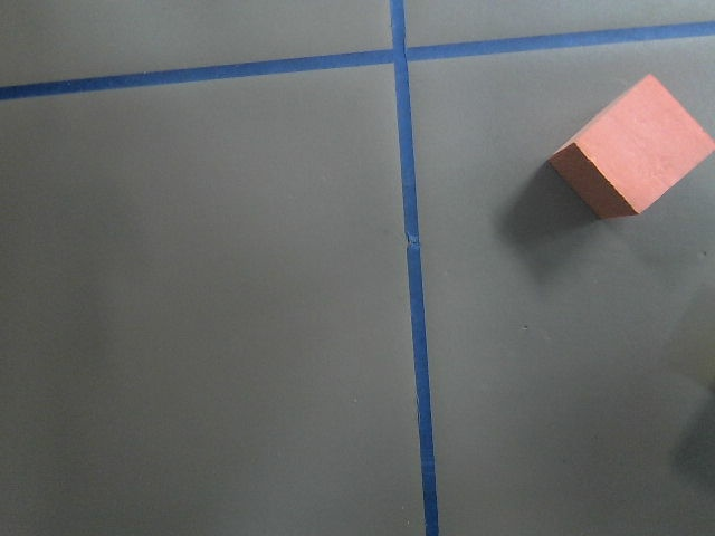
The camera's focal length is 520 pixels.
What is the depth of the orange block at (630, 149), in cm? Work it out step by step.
Real size ≈ 6.2 cm
Opposite edges: (598, 114), (666, 190)
Size in pixels = √((666 - 598)² + (190 - 114)²) = 102 px
Depth = focal length · real size / size in pixels = 520 · 6.2 / 102 = 31.6 cm
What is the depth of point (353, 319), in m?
0.38
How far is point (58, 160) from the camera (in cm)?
38.8
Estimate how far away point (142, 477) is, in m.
0.39
